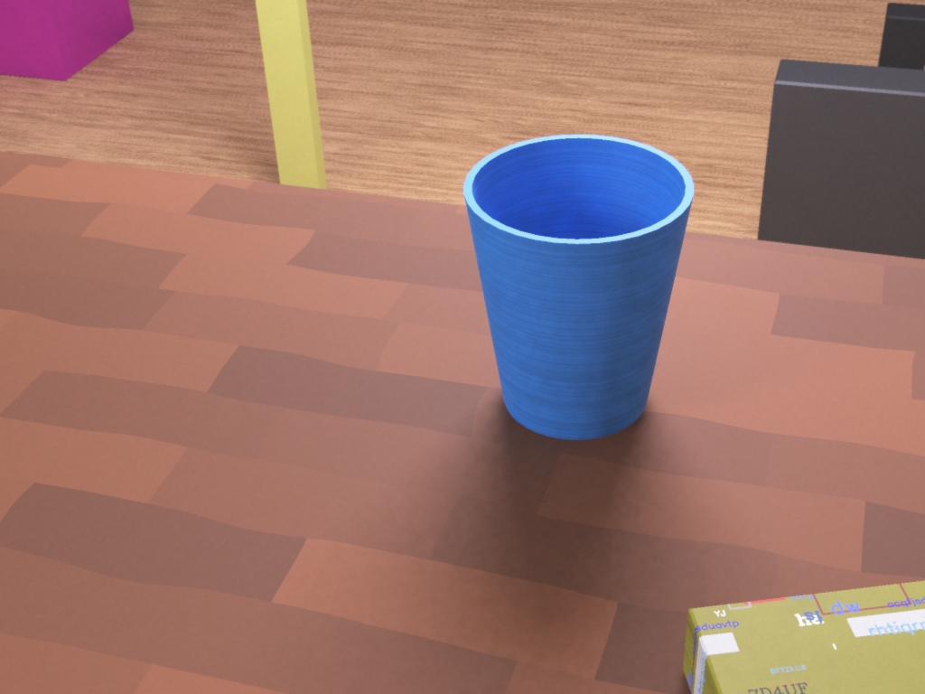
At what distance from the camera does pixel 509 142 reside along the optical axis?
9.204 ft

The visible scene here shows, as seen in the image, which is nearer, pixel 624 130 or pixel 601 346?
pixel 601 346

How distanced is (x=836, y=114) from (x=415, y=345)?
1.694 meters

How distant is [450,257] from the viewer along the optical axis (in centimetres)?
61.9

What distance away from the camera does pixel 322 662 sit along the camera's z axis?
1.361 feet

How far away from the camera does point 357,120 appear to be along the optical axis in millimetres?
2926

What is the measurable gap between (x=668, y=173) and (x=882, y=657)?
0.197 metres

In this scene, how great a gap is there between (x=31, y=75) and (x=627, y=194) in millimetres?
2987

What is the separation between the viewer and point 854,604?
388 mm

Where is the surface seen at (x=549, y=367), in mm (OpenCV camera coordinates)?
(33, 8, 479)

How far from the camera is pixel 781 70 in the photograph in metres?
2.122

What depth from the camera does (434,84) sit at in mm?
3075

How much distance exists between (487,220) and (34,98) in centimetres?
290.2

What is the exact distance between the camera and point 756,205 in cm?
253.4

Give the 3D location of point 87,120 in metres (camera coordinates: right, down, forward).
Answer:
(-0.873, -0.527, 2.984)

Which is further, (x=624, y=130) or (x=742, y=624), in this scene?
(x=624, y=130)

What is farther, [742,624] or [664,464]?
[664,464]

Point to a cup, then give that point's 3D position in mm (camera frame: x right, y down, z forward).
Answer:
(577, 292), at (41, -19, 451)
